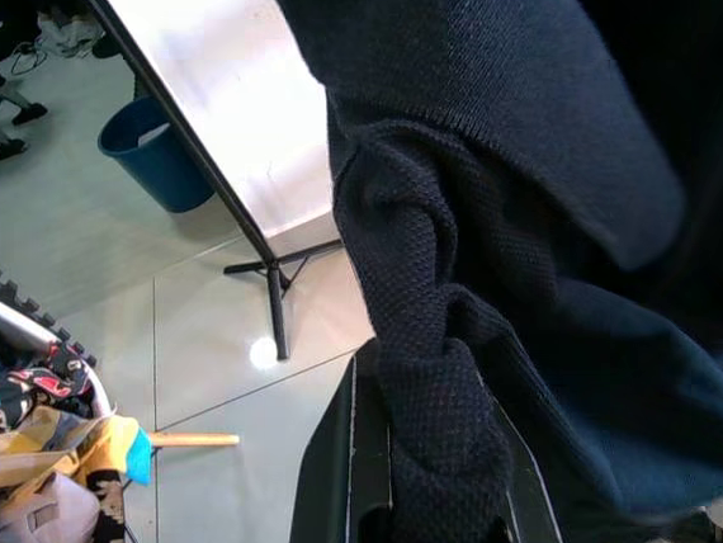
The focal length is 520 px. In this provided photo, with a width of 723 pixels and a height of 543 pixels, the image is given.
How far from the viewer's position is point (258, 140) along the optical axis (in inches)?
42.03

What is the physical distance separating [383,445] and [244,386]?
1089mm

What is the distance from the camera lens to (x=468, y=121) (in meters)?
0.08

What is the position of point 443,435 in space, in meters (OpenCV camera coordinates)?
(0.011, 0.021, 0.066)

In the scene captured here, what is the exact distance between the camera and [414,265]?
0.243ft

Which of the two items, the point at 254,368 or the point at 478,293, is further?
the point at 254,368

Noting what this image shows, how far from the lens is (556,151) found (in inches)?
3.46

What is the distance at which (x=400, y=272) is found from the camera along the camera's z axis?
0.07 metres

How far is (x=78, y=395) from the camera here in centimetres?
69.2

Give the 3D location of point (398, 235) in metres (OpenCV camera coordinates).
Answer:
(0.005, -0.005, 0.076)

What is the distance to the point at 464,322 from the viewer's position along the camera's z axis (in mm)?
82

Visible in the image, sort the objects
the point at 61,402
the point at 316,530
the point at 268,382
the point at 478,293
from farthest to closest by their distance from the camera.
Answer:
1. the point at 268,382
2. the point at 61,402
3. the point at 478,293
4. the point at 316,530

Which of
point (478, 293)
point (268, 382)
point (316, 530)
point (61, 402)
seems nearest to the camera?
point (316, 530)

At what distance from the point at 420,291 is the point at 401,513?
2.9cm

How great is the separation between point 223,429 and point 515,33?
1.10 metres

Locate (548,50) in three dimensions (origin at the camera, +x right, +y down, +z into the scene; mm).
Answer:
(30, -36, 84)

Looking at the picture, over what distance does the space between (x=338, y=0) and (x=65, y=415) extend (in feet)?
2.35

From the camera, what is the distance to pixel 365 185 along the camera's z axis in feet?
0.27

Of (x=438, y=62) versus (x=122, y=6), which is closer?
(x=438, y=62)

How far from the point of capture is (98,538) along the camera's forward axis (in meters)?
0.61

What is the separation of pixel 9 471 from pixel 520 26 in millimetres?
676

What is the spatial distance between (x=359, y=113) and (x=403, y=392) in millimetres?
48

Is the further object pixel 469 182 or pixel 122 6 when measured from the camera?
pixel 122 6
